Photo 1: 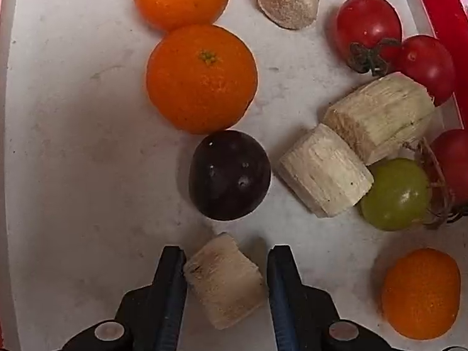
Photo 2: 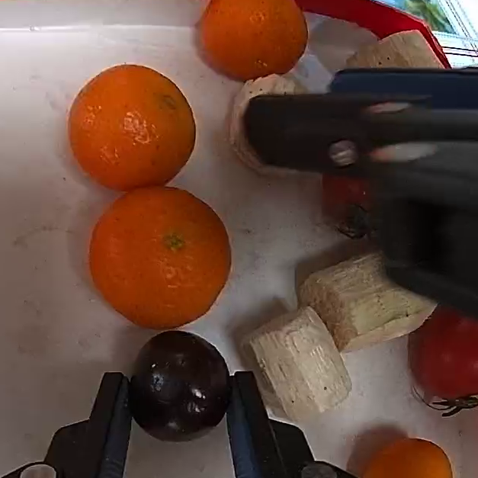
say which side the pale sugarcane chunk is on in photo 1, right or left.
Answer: right
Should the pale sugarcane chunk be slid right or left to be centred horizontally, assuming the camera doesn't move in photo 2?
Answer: left
